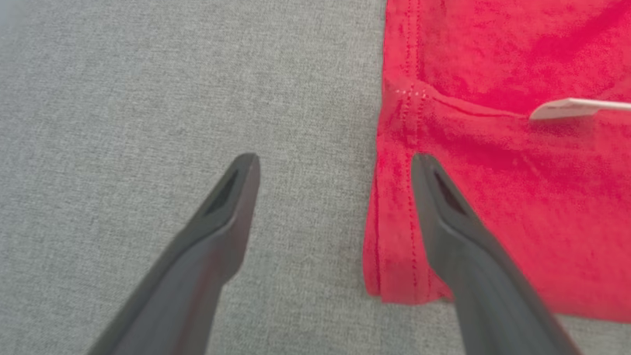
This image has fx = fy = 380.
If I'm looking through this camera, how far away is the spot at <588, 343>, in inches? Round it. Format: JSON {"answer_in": 6}
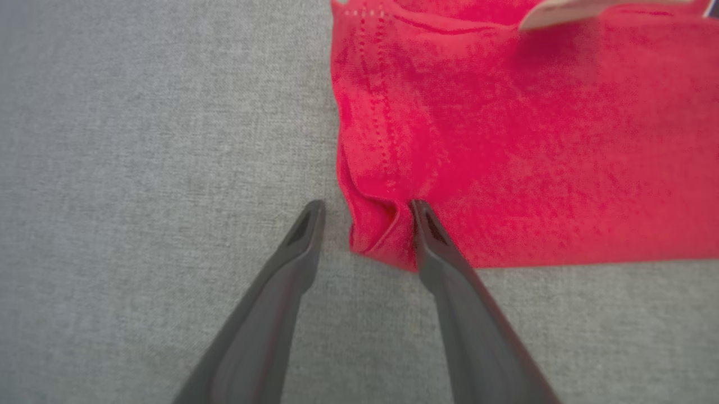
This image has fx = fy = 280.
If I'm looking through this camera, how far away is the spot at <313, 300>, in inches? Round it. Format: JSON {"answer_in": 4}
